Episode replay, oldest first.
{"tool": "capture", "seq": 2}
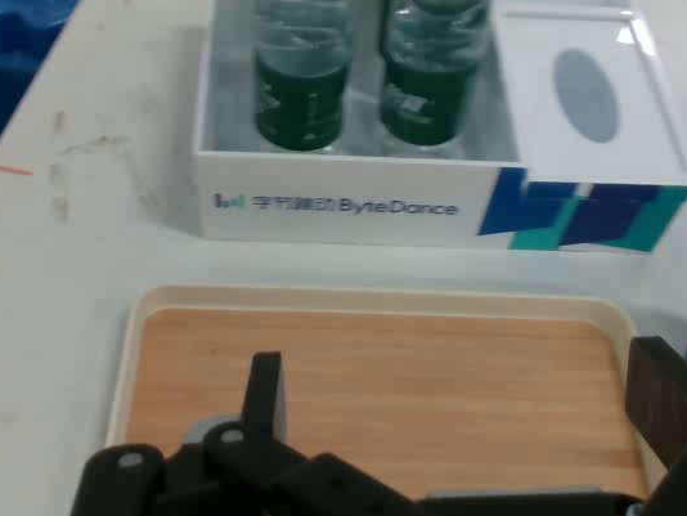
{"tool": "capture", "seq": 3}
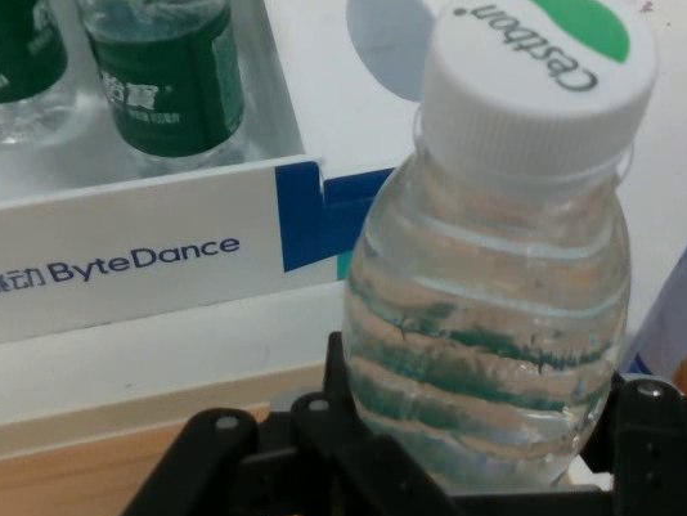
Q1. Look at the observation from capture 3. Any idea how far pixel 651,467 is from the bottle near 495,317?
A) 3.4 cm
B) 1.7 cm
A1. A

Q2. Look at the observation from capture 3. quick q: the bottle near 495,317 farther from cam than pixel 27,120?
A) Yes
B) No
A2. B

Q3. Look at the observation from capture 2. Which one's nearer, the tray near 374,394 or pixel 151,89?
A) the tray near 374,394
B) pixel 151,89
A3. A

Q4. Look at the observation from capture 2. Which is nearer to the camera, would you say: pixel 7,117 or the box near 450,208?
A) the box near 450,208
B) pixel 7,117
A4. A

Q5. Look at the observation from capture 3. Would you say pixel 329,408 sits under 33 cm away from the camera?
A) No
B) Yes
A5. B

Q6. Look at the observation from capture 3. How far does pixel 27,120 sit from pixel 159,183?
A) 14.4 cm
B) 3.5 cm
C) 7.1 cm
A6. A

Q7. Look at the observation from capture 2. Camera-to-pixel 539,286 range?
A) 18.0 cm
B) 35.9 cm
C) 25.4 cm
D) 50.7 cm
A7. D

